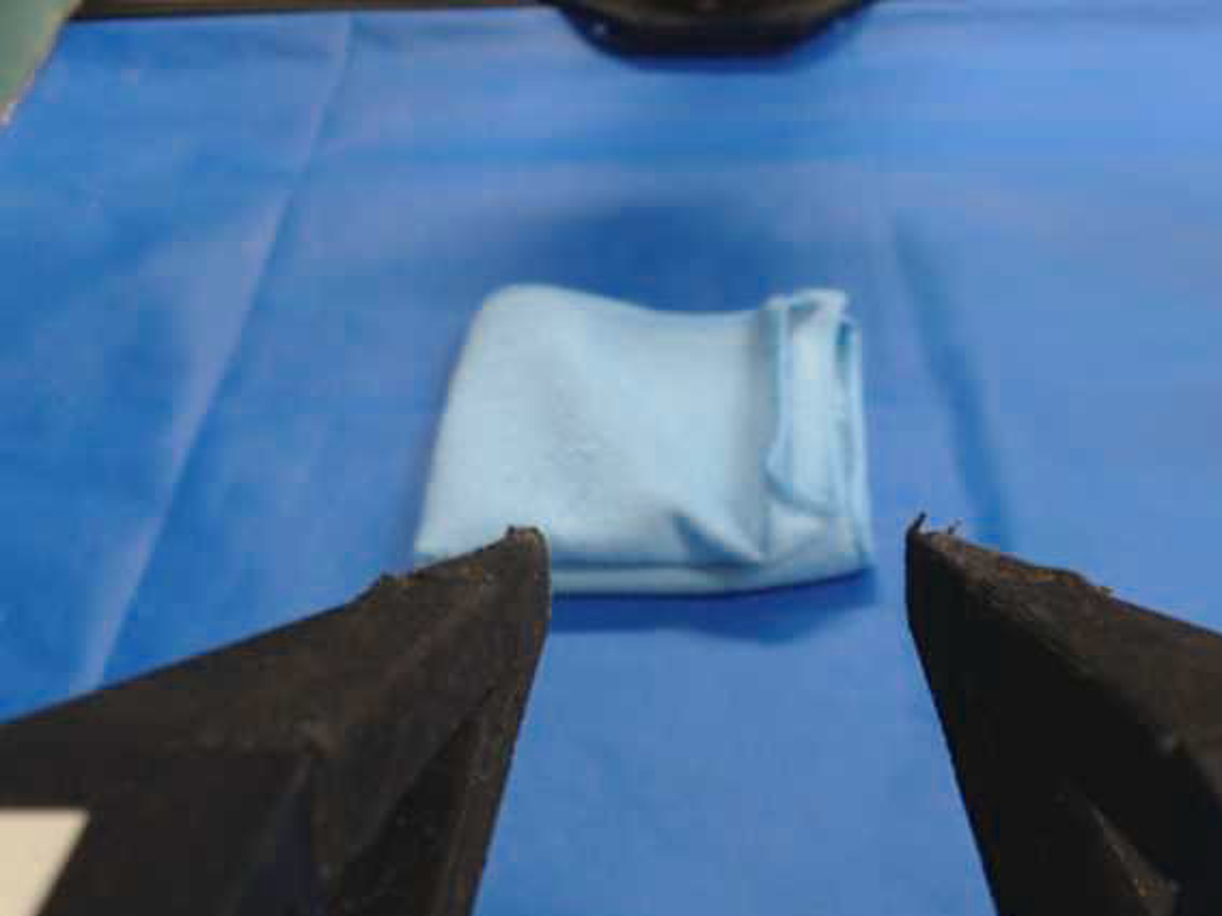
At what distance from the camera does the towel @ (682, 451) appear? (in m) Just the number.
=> 0.448
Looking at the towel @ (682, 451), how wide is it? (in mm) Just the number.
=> 144
